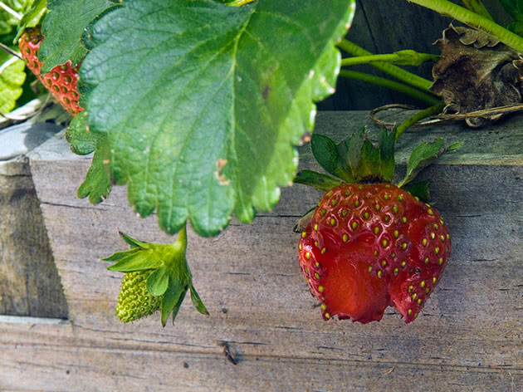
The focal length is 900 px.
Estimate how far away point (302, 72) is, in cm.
15.2
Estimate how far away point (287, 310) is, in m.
0.231
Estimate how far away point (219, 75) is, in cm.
16.1
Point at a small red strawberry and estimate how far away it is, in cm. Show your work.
Location: (371, 231)
Edge pixels: (363, 129), (376, 319)
Apparent size = √((376 - 363)² + (319 - 129)²) = 190 px
True size ≈ 3.9 cm
Depth = focal length · true size / apparent size = 900 · 3.9 / 190 = 18.5 cm
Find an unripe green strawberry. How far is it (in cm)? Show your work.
Location: (136, 297)
Edge pixels: (132, 320), (141, 271)
Apparent size = √((141 - 132)² + (320 - 271)²) = 50 px
True size ≈ 1.1 cm
Depth = focal length · true size / apparent size = 900 · 1.1 / 50 = 19.8 cm
